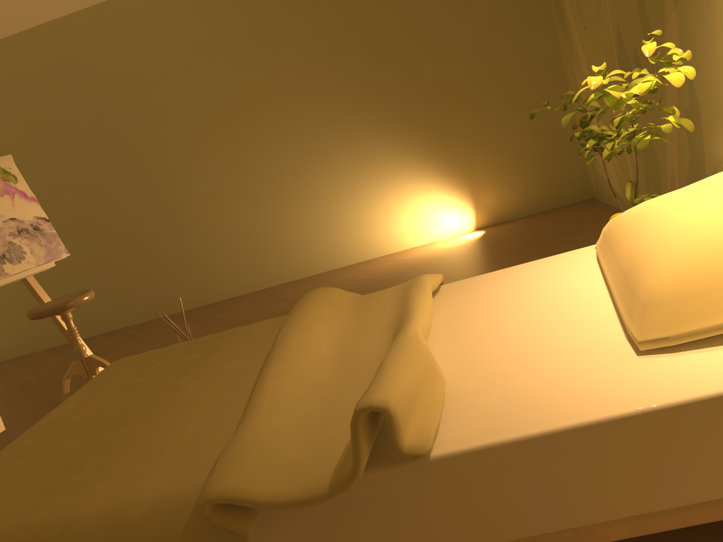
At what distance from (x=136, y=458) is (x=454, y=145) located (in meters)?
3.80

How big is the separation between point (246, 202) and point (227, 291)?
74 cm

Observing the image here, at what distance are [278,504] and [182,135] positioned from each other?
4.28m

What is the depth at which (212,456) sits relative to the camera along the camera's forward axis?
1.15 meters

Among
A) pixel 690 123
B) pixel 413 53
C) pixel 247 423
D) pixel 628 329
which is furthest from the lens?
pixel 413 53

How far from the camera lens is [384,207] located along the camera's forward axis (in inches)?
188

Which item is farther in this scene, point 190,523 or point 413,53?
point 413,53

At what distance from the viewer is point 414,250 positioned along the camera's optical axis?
469 centimetres

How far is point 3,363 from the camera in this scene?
5.24m

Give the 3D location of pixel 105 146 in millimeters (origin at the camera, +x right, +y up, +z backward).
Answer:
(-1989, 968, -4865)

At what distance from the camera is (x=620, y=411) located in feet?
3.16

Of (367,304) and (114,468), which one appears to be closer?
(114,468)

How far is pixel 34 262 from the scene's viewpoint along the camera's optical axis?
12.4 feet

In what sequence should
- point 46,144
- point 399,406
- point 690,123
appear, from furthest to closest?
point 46,144 → point 690,123 → point 399,406

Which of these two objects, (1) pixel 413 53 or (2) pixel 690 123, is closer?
(2) pixel 690 123

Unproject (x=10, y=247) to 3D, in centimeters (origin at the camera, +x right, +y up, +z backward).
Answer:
(-205, 14, -367)

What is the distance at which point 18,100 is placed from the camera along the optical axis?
484cm

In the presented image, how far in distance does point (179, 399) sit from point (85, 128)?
3.99 m

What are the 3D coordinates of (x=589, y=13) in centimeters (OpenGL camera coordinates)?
(129, 146, -356)

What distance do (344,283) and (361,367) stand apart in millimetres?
2947

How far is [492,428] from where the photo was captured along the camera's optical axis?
1030 millimetres

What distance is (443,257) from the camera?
13.7 feet

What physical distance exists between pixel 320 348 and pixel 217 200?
3.60m
